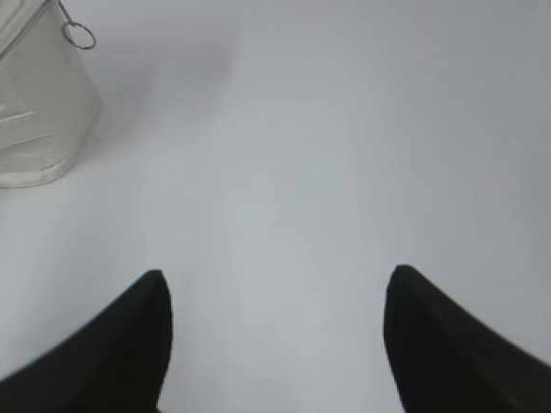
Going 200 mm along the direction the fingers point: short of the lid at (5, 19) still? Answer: Yes
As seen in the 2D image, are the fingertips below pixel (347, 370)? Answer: No
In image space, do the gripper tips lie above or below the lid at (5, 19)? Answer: Below
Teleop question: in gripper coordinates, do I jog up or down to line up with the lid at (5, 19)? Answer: Up
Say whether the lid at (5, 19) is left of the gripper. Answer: Yes
